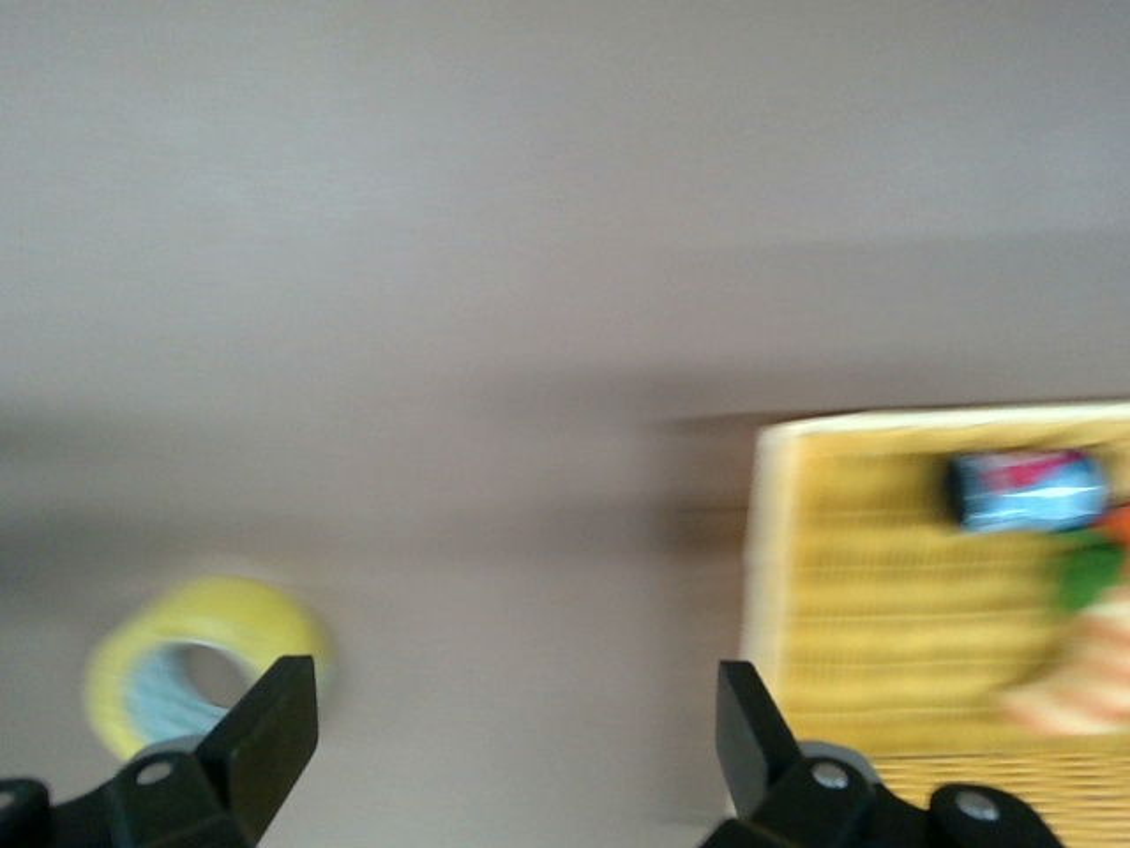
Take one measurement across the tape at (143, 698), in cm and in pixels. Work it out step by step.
True span ≈ 15.7 cm
Edges: (84, 695), (316, 620)
Span in the image = √((316 - 84)² + (695 - 620)²) = 244 px
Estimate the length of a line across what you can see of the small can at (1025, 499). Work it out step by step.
True span ≈ 4.2 cm
Edges: (1025, 453), (1026, 529)
Span in the image = √((1026 - 1025)² + (529 - 453)²) = 76 px
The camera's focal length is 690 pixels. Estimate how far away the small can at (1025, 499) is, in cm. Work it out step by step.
Depth = focal length × true span / span in the image = 690 × 4.2 / 76 = 38.1 cm
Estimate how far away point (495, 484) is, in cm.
40.7
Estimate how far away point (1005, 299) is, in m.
0.396
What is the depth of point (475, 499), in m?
0.409
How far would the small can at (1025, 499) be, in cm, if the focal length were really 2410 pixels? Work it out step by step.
Depth = focal length × true span / span in the image = 2410 × 4.2 / 76 = 133.2 cm
